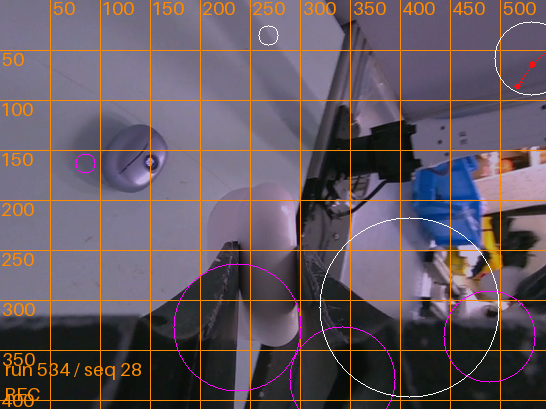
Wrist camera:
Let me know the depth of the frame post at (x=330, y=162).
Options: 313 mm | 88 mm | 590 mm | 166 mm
590 mm
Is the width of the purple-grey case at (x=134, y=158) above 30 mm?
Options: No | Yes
Yes
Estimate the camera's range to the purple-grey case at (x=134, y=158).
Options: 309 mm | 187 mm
309 mm
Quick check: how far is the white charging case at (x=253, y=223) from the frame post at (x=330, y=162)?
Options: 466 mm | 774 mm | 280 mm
466 mm
